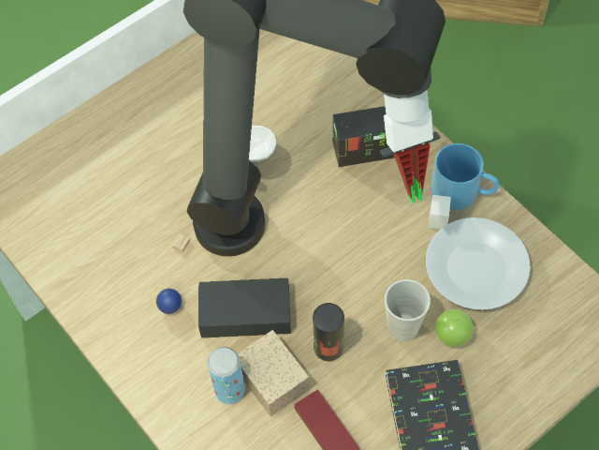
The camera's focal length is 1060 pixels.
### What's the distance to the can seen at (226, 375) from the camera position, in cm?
172

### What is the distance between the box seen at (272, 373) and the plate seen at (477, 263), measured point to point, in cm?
44

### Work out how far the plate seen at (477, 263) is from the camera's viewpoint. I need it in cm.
195

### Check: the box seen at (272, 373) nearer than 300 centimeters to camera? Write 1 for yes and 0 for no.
1

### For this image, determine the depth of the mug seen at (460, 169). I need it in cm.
204

